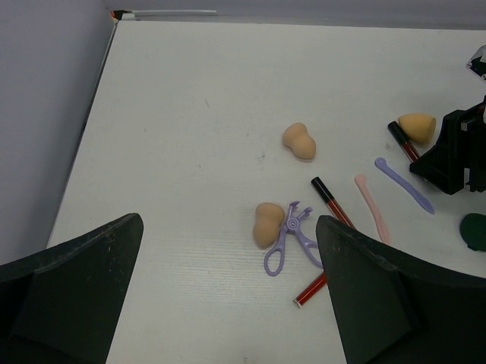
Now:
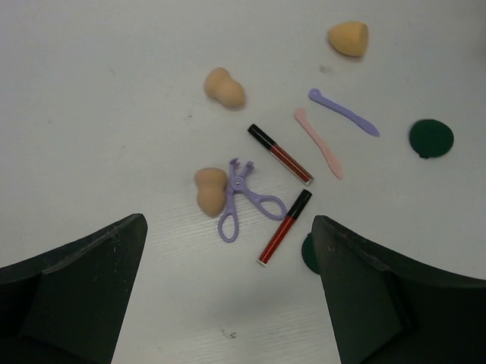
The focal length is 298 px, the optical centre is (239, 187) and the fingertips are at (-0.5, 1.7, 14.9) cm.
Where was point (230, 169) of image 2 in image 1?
[289, 210]
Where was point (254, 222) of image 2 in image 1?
[299, 264]
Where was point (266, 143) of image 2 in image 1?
[325, 196]
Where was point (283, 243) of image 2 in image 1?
[322, 291]
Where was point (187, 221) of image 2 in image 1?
[238, 246]
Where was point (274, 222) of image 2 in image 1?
[317, 269]
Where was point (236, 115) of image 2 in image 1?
[304, 166]
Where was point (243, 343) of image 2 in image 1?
out of view
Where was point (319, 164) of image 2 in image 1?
[369, 228]
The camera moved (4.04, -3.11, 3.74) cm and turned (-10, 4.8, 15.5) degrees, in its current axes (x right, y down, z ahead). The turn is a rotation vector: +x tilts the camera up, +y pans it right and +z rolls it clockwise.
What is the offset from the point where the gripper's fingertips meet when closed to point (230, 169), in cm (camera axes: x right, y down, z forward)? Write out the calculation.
Same point in image 1: (289, 210)
Lens distortion: small
Corrected for the turn = (289, 210) rotated by (10, -4.8, -15.5) degrees = (261, 148)
Shift in x = 261 - 230 = 31 px
Pixels from centre = 261 - 239 = 22 px
Depth = (focal length · move right - pixels from centre · move ahead) / shift = (298 · 4.04 - 22 · 3.74) / 31 = (1203.92 - 82.28) / 31 = 1121.64 / 31 = 36.2 cm
Right of the camera = (x - centre x) · depth / focal length = (230 - 239) · 36.2 / 298 = -1.1 cm
Down from the camera = (y - centre y) · depth / focal length = (169 - 187) · 36.2 / 298 = -2.2 cm
From the fingertips = (right, down, depth) - fingertips = (-1.1, -2.2, 36.2) - (-0.5, 1.7, 14.9) = (-0.6, -3.9, 21.3) cm
Between the fingers? no
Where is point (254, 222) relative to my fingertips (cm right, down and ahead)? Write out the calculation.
Same point in image 1: (299, 264)
Lens distortion: small
Corrected for the turn = (299, 264) rotated by (10, -4.8, -15.5) degrees = (283, 196)
Shift in x = 283 - 254 = 29 px
Pixels from centre = 283 - 239 = 44 px
Depth = (focal length · move right - pixels from centre · move ahead) / shift = (298 · 4.04 - 44 · 3.74) / 29 = (1203.92 - 164.56) / 29 = 1039.36 / 29 = 35.8 cm
Right of the camera = (x - centre x) · depth / focal length = (254 - 239) · 35.8 / 298 = 1.8 cm
Down from the camera = (y - centre y) · depth / focal length = (222 - 187) · 35.8 / 298 = 4.2 cm
From the fingertips = (right, down, depth) - fingertips = (1.8, 4.2, 35.8) - (-0.5, 1.7, 14.9) = (2.3, 2.5, 20.9) cm
Between the fingers? no
